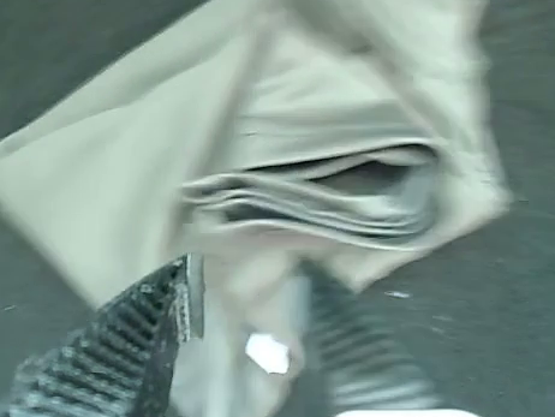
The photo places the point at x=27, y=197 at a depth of 201 mm.
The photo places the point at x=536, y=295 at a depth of 236 mm.
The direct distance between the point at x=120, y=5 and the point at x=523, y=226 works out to 172 mm.
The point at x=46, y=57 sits 184 mm from the camera.
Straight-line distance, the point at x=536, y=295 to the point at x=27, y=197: 209 mm.
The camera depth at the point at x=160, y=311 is 109 mm.
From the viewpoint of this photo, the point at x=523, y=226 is 223 mm away.
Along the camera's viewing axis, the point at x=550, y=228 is 223 mm out.
